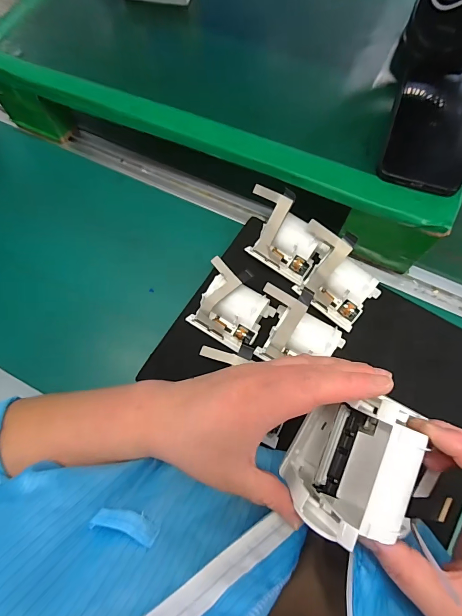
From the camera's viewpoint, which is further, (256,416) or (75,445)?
(75,445)

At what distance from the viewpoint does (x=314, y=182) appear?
0.354 meters

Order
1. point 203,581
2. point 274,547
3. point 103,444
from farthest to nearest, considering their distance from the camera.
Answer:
point 103,444, point 274,547, point 203,581

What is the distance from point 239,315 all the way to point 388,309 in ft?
0.581

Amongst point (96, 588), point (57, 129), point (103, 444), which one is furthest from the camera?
point (57, 129)

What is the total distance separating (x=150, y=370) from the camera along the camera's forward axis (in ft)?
1.240

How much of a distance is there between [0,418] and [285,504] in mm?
222

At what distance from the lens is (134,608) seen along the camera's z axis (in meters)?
0.165

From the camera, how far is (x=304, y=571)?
209mm

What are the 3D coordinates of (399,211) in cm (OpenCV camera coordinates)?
(16.8, -9.6, 33.7)

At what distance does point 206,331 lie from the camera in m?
0.379

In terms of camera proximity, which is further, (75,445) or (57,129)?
(57,129)

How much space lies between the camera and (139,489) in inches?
8.56

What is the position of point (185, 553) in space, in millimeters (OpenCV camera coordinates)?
(-26, 140, 194)

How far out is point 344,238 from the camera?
1.166ft

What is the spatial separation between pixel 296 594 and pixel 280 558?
0.77 inches

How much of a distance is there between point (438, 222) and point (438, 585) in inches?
11.30

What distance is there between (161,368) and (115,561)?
0.211 meters

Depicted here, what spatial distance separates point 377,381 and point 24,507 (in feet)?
0.677

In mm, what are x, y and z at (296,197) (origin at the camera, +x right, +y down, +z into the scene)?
(71, -120, 368)

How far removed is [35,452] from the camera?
0.254 m

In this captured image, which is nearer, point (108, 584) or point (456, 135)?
point (108, 584)

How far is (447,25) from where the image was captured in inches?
14.24
